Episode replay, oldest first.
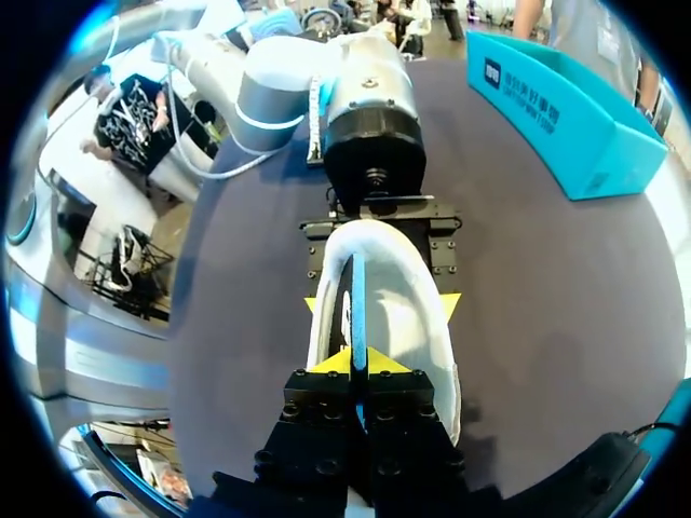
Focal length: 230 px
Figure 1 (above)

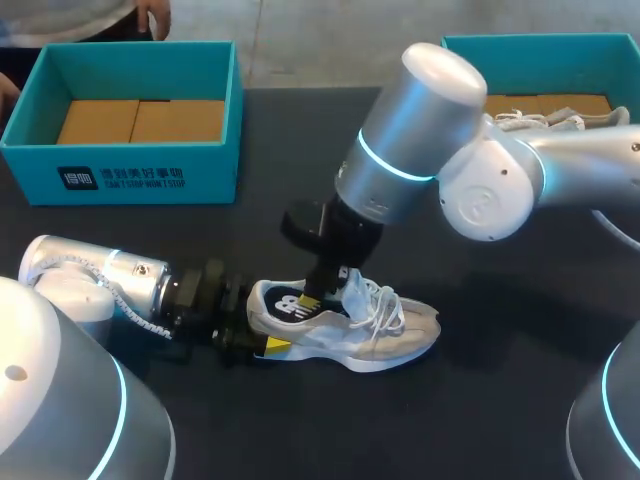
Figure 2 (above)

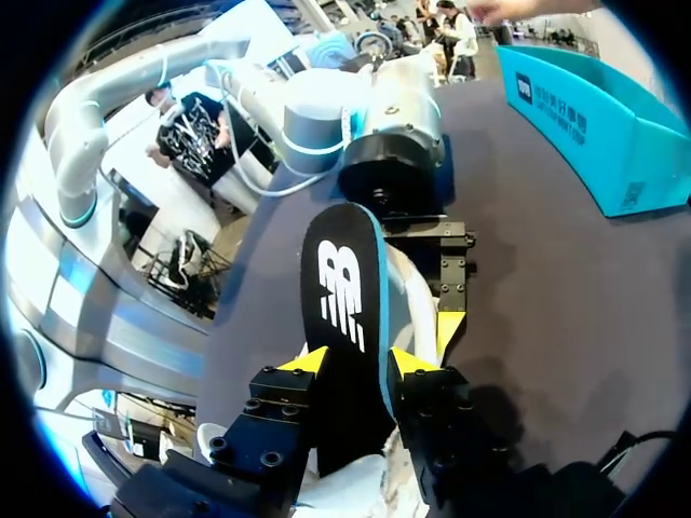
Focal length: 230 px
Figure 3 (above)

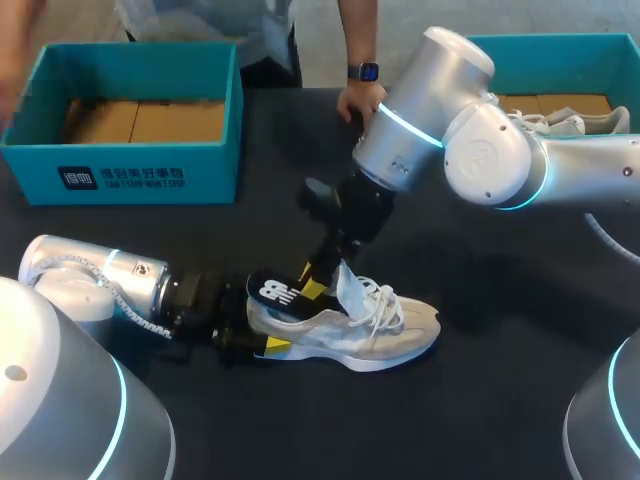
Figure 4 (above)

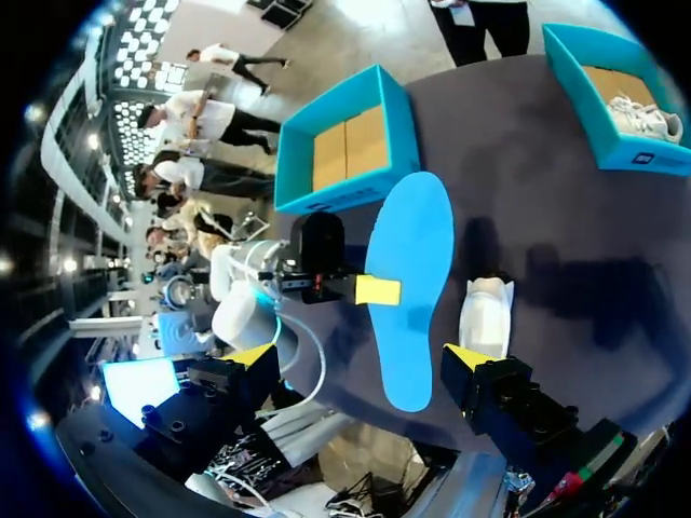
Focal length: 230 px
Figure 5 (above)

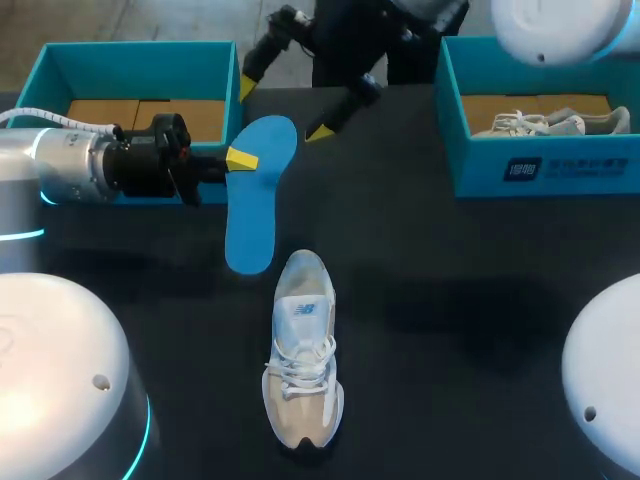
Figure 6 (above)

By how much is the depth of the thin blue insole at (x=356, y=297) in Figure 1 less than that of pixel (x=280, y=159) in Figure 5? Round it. 0.48 m
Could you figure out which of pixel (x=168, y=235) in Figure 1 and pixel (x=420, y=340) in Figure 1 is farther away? pixel (x=168, y=235) in Figure 1
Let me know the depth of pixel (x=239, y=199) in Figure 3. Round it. 1.38 m
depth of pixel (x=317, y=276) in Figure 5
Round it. 0.25 m
